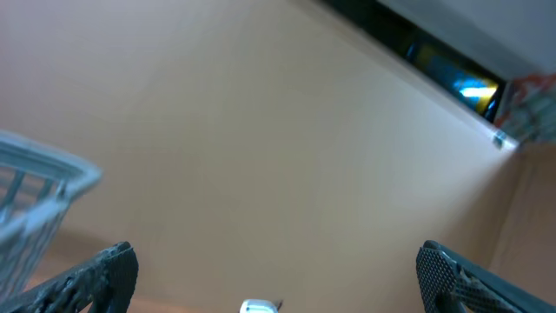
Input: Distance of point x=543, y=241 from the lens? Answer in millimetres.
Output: 685 millimetres.
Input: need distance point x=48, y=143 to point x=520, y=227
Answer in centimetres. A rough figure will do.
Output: 113 centimetres.
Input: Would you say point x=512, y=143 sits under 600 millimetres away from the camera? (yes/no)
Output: No.
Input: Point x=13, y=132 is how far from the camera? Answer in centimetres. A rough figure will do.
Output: 52 centimetres.
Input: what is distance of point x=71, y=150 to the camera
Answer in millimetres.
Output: 547 millimetres.
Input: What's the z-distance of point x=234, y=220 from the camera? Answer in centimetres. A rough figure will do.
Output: 66 centimetres.
